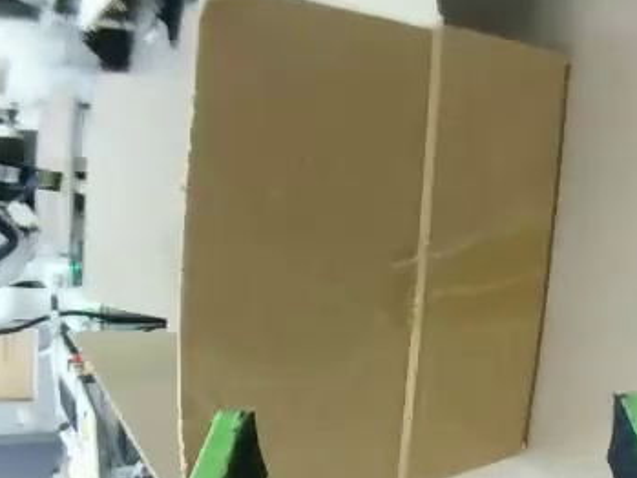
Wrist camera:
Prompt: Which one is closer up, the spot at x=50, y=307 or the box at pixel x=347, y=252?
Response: box at pixel x=347, y=252

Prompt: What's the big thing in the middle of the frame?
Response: It's a brown cardboard box with a strip of clear tape on it.

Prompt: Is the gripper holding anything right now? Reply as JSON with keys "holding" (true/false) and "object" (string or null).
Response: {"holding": false, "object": null}

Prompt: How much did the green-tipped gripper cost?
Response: Can't tell the gripper's price from a photo.

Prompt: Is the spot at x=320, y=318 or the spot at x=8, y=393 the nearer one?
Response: spot at x=320, y=318

